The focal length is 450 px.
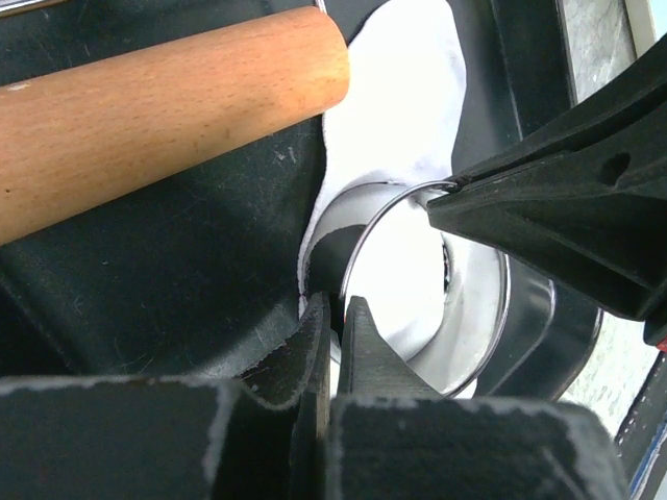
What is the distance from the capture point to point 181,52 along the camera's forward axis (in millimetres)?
112

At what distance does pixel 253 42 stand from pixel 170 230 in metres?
0.061

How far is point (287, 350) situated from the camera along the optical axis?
9.5cm

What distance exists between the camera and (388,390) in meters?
0.075

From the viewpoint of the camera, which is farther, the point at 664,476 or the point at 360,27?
the point at 664,476

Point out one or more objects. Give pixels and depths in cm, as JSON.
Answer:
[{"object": "brown wooden roller", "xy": [131, 115], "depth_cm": 10.4}]

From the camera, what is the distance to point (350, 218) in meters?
0.163

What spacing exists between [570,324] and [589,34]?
0.541ft

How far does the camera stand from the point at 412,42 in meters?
0.173

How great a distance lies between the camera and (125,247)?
136mm

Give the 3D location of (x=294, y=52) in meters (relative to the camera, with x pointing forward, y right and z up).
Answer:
(0.123, -0.010, 0.053)

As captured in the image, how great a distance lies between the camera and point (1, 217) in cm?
9.7

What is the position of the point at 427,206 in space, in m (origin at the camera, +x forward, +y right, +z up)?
(0.169, 0.036, 0.016)

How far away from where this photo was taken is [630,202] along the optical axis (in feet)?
0.388

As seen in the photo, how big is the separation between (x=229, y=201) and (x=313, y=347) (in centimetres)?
7.1

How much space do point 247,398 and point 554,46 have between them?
21.6 cm

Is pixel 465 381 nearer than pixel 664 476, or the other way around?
pixel 465 381

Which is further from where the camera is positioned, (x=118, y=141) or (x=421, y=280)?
(x=421, y=280)
